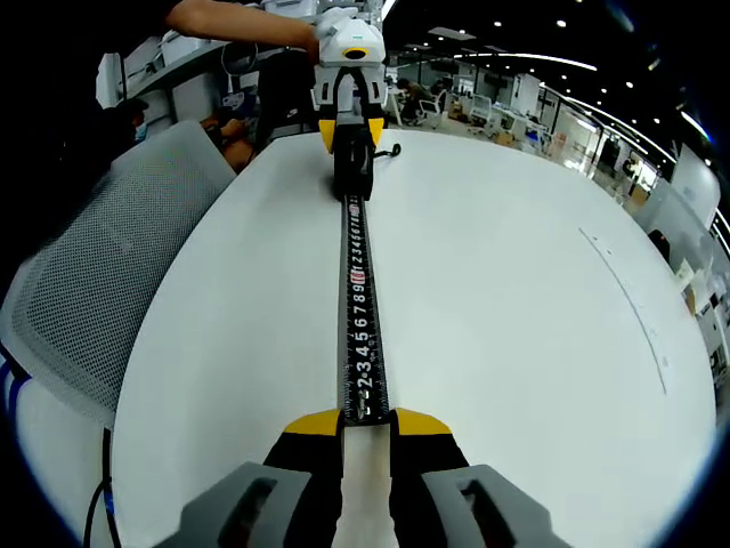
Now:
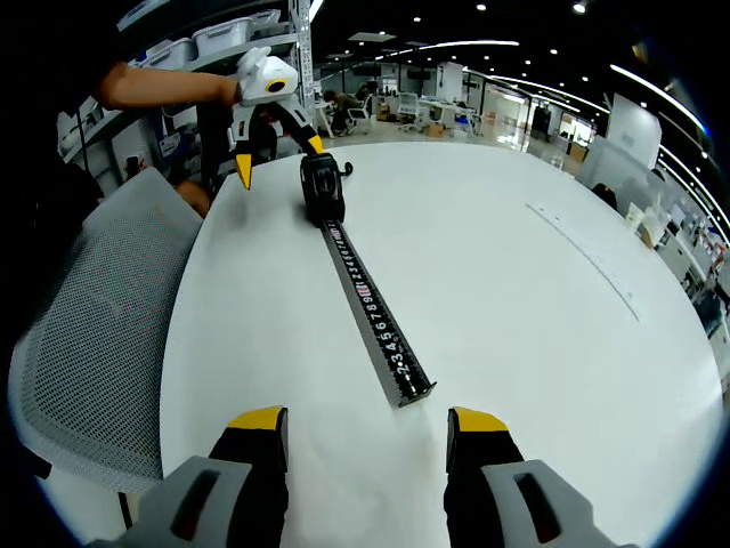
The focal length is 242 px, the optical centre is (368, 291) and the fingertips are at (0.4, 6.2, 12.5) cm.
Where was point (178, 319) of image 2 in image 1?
[177, 266]
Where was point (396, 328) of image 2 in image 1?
[377, 330]
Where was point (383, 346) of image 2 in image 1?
[353, 348]
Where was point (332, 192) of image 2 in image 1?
[360, 165]
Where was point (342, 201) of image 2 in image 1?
[371, 177]
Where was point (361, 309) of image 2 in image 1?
[345, 298]
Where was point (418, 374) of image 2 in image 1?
[380, 395]
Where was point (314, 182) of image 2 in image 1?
[343, 152]
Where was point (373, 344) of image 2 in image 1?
[343, 342]
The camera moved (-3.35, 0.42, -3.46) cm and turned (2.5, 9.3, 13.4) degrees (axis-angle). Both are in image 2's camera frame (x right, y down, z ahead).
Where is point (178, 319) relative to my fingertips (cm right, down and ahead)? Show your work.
In image 1: (177, 266)
Lens distortion: too large to triangulate
Depth by eye ≈ 20.5 cm
Right of the camera ≈ -21.0 cm
Down from the camera ≈ 3.1 cm
From the fingertips = (right, down, depth) − fingertips = (-21.0, 3.1, 20.5) − (0.4, 6.2, 12.5) = (-21.4, -3.1, 8.0) cm
If I closed now, would that point be between the fingertips? no
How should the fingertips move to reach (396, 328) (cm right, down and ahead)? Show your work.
In image 1: (377, 330)
Lens distortion: small
Corrected for the turn = (377, 330) rotated by (-2.5, -9.3, -13.4) degrees = (348, 342)
Shift in x = 348 − 396 = -48 px
Pixels from centre = 348 − 368 = -20 px
Depth = (focal length × move right − pixels from centre × move ahead) ÷ shift = (242 × (-3.35) − (-20) × (-3.46)) ÷ (-48) = (-810.7 − 69.2) ÷ (-48) = -879.9 ÷ (-48) = 18.3 cm
Right of the camera = (x − centre x) × depth ÷ focal length = (396 − 368) × 18.3 ÷ 242 = 2.1 cm
Down from the camera = (y − centre y) × depth ÷ focal length = (328 − 291) × 18.3 ÷ 242 = 2.8 cm
From the fingertips = (right, down, depth) − fingertips = (2.1, 2.8, 18.3) − (0.4, 6.2, 12.5) = (1.7, -3.4, 5.8) cm
If I closed now, would that point be between the fingertips? no
